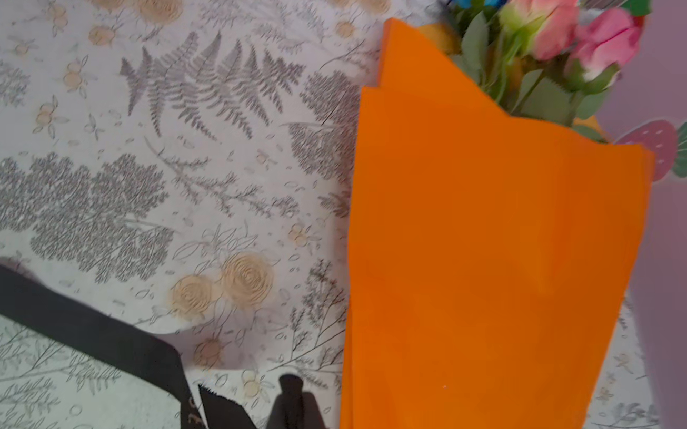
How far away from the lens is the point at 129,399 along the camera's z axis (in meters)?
0.21

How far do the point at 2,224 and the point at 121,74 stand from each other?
5.30 inches

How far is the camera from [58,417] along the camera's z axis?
0.643 feet

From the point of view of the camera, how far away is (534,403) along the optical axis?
0.967 feet

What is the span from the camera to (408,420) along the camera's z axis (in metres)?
0.26

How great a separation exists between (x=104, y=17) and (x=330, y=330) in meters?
0.30

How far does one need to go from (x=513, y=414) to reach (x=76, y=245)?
0.34 meters

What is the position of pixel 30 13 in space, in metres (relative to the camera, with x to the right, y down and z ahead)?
(-0.249, -0.151, 0.250)

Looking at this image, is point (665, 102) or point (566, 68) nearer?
point (566, 68)

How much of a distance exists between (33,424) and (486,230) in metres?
0.35

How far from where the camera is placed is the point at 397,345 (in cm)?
27.1

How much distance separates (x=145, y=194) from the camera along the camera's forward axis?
248 millimetres

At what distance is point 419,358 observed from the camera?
27.7 centimetres

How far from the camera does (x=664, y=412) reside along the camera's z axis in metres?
0.37

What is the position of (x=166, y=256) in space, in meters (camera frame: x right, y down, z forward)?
(-0.130, 0.028, 0.243)

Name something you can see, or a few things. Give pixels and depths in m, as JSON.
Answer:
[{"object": "bouquet", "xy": [544, 20], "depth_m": 0.362}, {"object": "ribbon", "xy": [41, 298], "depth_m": 0.206}]

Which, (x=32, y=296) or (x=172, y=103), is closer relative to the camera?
(x=32, y=296)

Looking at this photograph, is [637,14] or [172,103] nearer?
[172,103]
